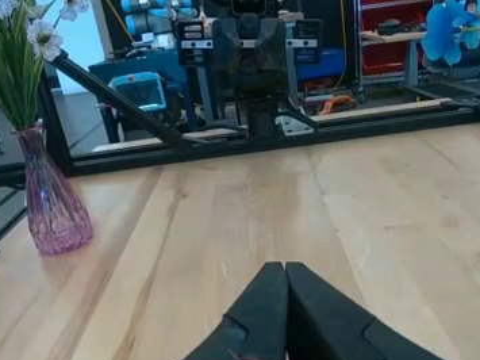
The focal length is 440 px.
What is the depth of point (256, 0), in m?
0.55
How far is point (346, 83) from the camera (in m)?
3.79
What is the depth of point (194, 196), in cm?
60.0
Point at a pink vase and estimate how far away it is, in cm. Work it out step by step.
Pixel: (58, 218)
Edges: (20, 132), (70, 249)
Apparent span = sqrt((70 - 20)^2 + (249 - 132)^2) = 127 px
Real span: about 14.0 cm
Distance from the camera = focal length * real span / apparent span = 440 * 14.0 / 127 = 48.5 cm
